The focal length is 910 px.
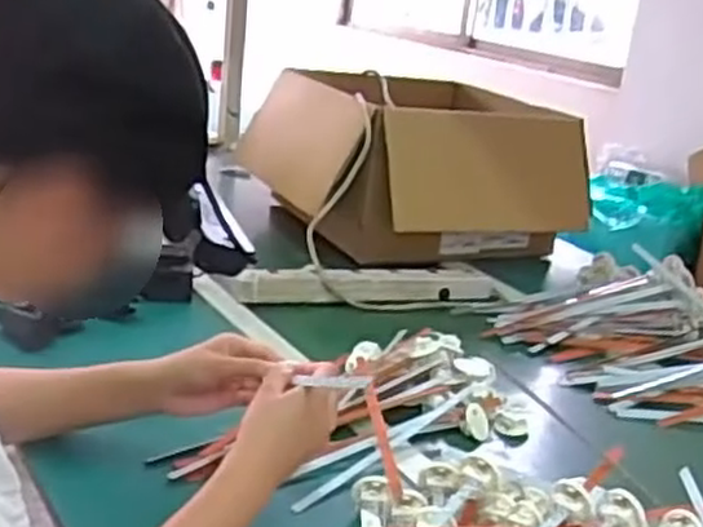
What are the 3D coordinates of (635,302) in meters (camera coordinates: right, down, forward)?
(0.387, 0.054, 1.230)

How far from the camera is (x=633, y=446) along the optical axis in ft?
3.20

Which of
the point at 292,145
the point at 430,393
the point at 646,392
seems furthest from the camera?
the point at 292,145

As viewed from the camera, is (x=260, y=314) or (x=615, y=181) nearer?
(x=260, y=314)

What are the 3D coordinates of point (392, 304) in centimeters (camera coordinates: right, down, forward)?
(5.6, 5.6, 124.3)

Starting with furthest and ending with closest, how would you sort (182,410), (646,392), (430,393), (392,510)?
(646,392)
(430,393)
(182,410)
(392,510)

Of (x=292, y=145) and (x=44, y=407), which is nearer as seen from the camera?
(x=44, y=407)

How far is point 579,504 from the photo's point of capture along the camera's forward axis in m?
0.69

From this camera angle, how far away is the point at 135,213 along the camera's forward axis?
59.2cm

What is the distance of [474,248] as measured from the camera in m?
1.46

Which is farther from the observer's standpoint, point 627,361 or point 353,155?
point 353,155

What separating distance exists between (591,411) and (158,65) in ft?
2.26

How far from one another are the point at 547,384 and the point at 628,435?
13.8cm

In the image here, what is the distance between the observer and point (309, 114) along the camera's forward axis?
1359 millimetres

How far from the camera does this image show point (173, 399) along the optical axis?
825mm

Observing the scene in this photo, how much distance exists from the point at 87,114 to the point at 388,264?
878 mm

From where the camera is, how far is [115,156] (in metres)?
0.57

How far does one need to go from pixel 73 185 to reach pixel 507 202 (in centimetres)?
97.2

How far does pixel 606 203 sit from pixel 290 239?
1188 millimetres

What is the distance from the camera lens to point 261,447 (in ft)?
2.20

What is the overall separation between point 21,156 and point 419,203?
0.86 m

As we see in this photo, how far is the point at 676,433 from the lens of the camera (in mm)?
995

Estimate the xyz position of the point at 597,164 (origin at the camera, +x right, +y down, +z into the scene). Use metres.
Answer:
(0.723, -0.290, 2.648)
